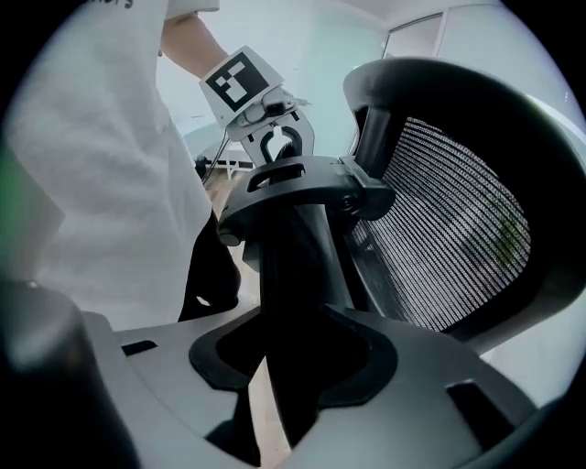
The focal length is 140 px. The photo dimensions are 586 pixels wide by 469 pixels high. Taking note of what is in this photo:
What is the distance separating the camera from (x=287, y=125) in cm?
16.3

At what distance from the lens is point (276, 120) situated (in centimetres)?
15.9

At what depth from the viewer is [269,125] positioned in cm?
16.2

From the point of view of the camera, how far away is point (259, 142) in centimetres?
17.5

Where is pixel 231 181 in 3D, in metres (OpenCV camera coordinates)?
(-0.796, -0.651, 1.616)

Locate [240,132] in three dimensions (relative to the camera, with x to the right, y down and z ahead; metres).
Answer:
(-0.074, -0.140, 0.160)

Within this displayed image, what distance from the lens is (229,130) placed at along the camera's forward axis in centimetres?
15.6

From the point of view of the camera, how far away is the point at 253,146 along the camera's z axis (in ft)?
0.57

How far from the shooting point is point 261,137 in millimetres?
172

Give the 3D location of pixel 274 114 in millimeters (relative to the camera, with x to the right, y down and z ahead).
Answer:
(-25, -154, 148)

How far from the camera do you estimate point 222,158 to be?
1.63m

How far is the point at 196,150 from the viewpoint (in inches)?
31.98
